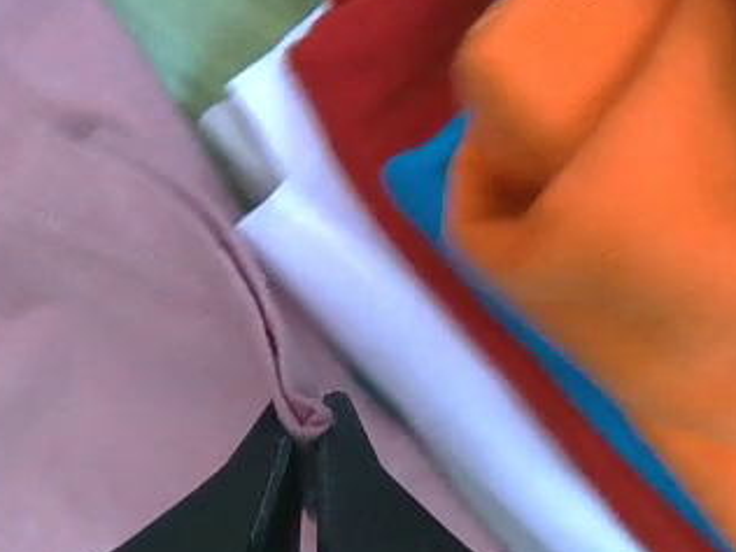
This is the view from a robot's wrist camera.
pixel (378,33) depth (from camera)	14.6 cm
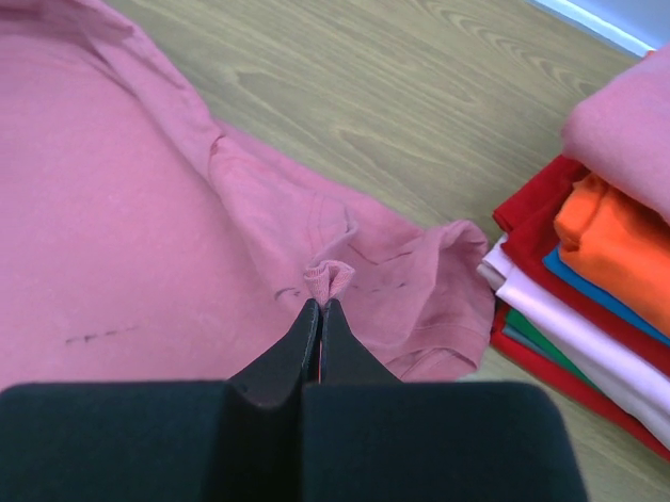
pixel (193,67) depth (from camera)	37.4 cm
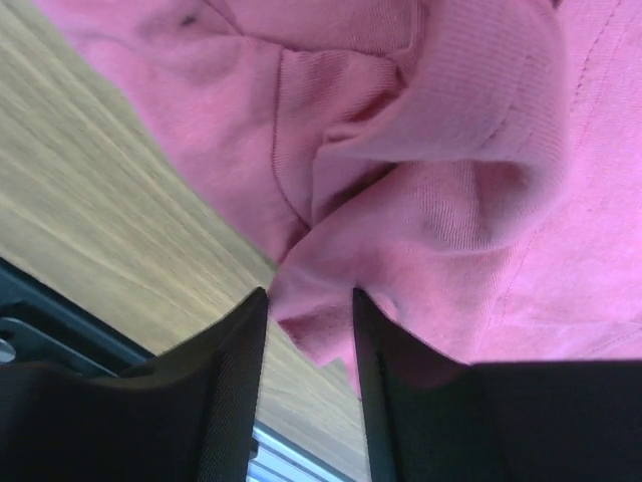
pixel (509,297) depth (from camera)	15.8 cm
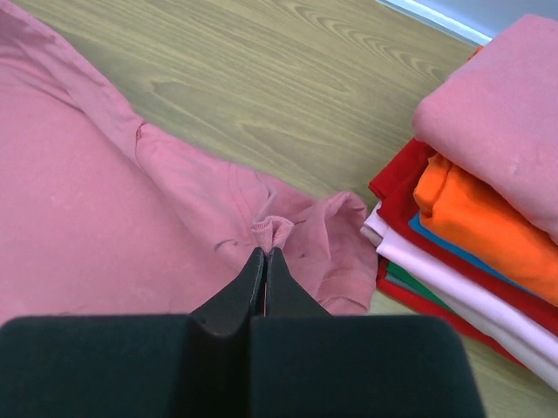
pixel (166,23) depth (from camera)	38.7 cm
